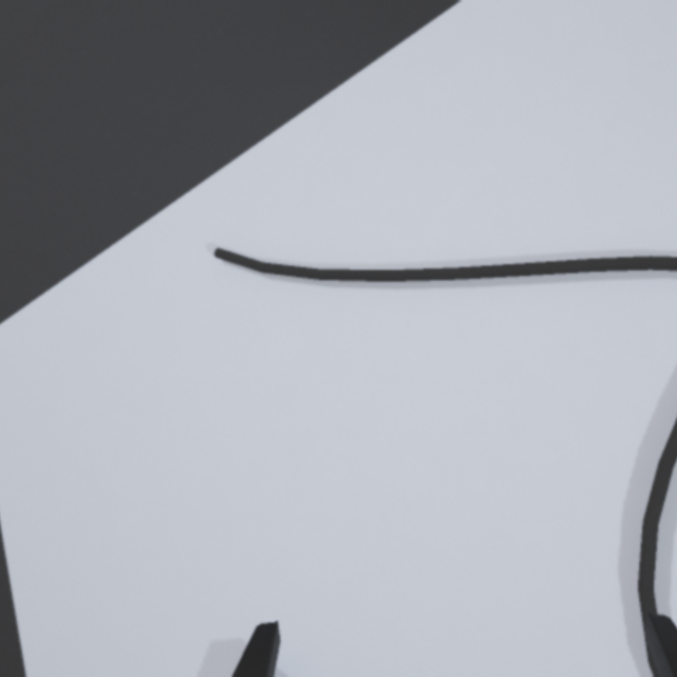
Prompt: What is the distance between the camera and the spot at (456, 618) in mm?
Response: About 310 mm

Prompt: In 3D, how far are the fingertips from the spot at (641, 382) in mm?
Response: About 194 mm

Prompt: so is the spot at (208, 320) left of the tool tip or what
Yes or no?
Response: Yes

